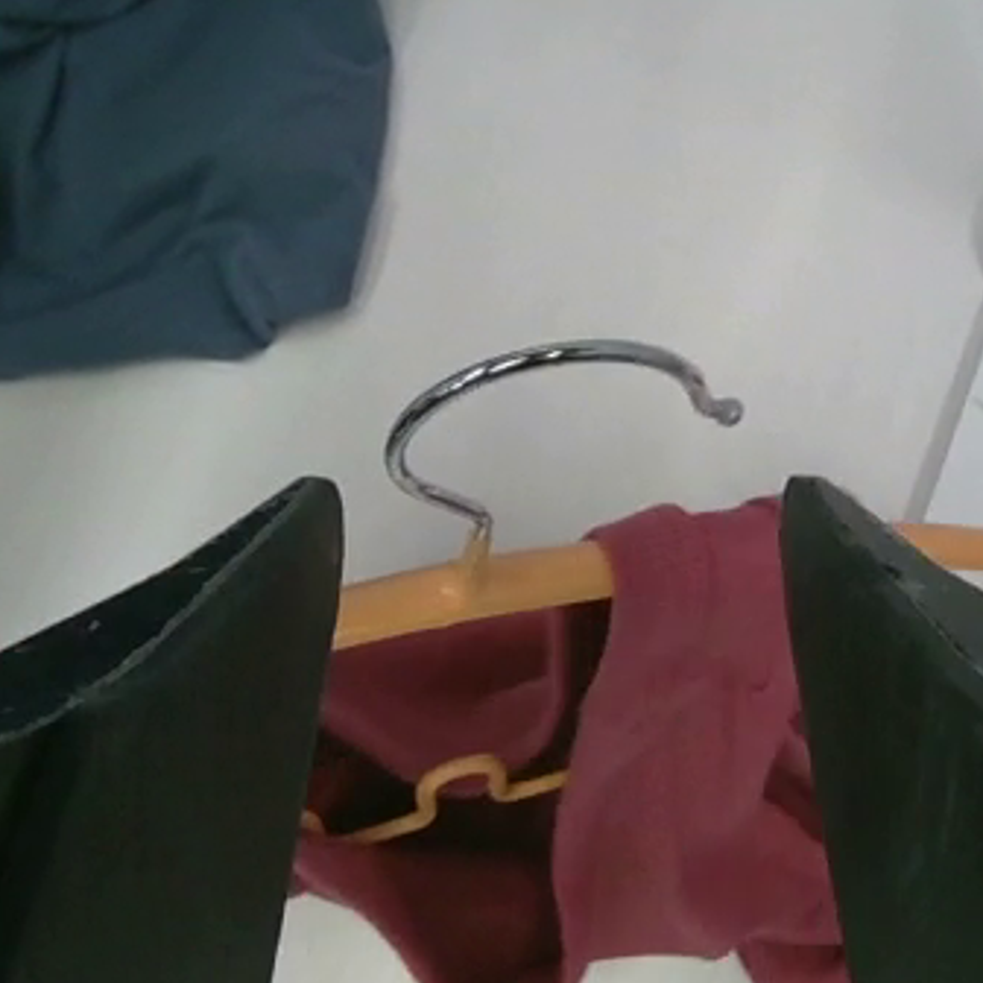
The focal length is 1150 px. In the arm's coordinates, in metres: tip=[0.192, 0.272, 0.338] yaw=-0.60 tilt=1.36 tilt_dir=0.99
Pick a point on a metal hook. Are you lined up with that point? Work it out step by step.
Metal hook: at (688, 381)
Spot straight below the gripper: (613, 652)
Offset right in the image: about 0.017 m
Offset up in the image: about 0.163 m
Image right, in the arm's axes = (cos(yaw), sin(yaw)) = (cos(-0.60), sin(-0.60)) = (0.825, -0.565)
Image up, in the arm's axes = (-sin(yaw), cos(yaw)) = (0.565, 0.825)
Move = offset right * image right + offset up * image up = 0.017 * (0.825, -0.565) + 0.163 * (0.565, 0.825) = (0.106, 0.125) m
Goal = tip + move = (0.192, 0.272) + (0.106, 0.125) = (0.298, 0.397) m
Length of the move = sqrt(0.106^2 + 0.125^2) = 0.164 m
Lined up (within 0.02 m)? 0.164 >= 0.02, so no
